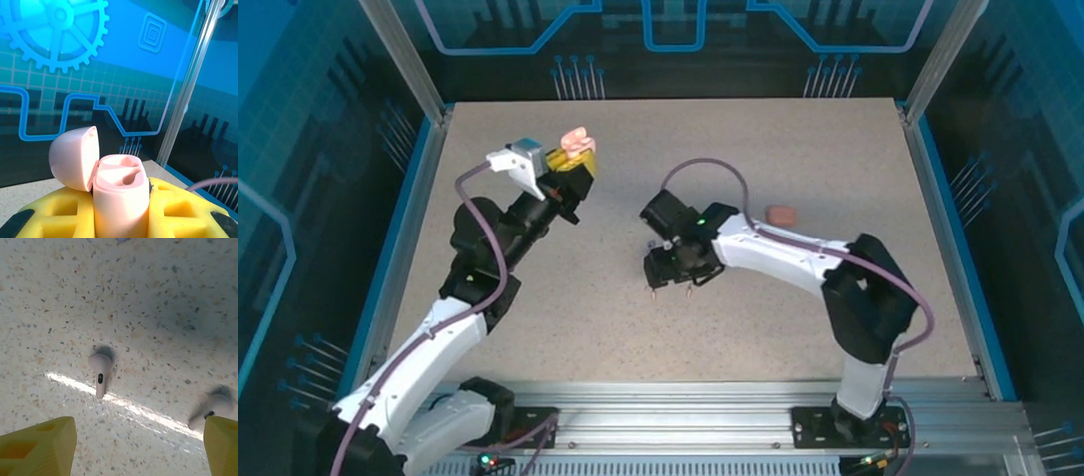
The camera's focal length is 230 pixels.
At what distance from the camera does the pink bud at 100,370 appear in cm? about 14.8 centimeters
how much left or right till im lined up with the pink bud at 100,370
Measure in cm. left 2.5 centimeters
